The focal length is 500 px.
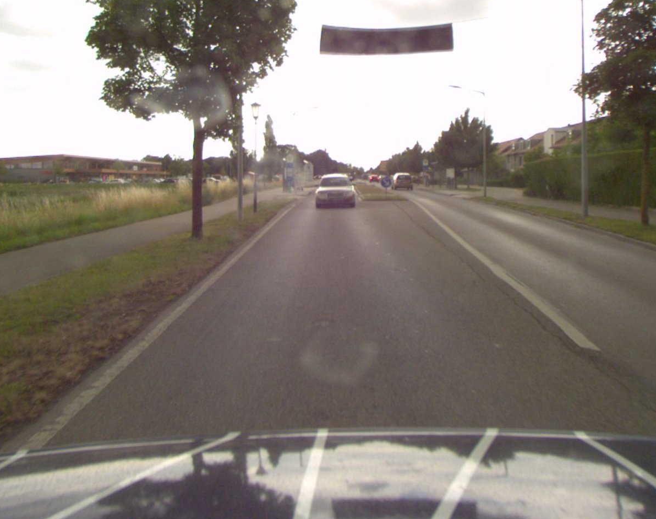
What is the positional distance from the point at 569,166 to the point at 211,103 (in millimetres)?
17531

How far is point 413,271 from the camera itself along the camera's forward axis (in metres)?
8.34

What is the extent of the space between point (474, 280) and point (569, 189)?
59.7ft

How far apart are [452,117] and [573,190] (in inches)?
901

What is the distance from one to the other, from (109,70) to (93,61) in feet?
1.40

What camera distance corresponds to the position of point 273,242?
39.8ft

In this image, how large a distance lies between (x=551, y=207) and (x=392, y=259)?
1408 cm

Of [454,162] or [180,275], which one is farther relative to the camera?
[454,162]

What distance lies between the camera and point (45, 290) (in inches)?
301

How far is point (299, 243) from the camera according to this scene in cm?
1196

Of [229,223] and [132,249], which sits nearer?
[132,249]

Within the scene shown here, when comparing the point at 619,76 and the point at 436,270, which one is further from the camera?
the point at 619,76

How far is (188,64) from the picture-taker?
30.2 ft

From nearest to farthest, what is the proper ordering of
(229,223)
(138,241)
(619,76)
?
(619,76) < (138,241) < (229,223)

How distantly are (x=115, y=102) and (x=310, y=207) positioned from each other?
13546 millimetres

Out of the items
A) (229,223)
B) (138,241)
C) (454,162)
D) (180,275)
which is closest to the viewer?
(180,275)

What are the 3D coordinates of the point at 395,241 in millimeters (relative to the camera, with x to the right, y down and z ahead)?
(1547, -464, 11796)

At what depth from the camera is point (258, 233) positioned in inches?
547

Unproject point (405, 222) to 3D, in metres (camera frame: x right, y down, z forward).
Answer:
(2.40, -1.18, 15.69)

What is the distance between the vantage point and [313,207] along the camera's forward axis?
23324 millimetres

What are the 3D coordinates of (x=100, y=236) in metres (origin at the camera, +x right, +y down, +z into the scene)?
(-6.55, -0.69, 14.39)

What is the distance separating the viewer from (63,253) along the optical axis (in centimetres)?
1132

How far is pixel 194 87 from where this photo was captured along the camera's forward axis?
991cm
